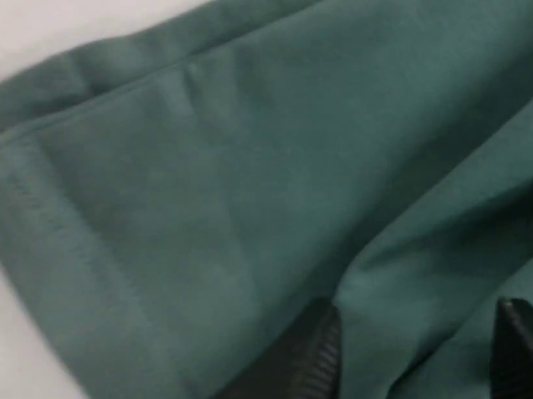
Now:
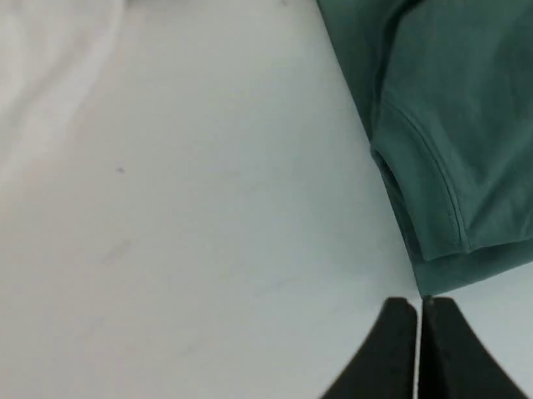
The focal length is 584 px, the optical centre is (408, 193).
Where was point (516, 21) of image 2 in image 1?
out of view
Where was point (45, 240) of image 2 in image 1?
out of view
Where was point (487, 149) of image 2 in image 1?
out of view
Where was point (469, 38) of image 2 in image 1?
out of view
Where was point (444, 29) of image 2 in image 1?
out of view
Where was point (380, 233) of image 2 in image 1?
out of view
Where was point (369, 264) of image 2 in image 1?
out of view
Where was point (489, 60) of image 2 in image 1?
out of view
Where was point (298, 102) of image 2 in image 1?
out of view
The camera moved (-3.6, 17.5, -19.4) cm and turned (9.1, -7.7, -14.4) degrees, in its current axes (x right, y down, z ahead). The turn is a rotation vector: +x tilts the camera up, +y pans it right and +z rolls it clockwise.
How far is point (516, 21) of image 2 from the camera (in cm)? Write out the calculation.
Match in image 1: out of view, so can't triangulate
Depth ≈ 30.7 cm
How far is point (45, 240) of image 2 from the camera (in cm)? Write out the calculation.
Match in image 1: out of view, so can't triangulate
Depth ≈ 35.7 cm
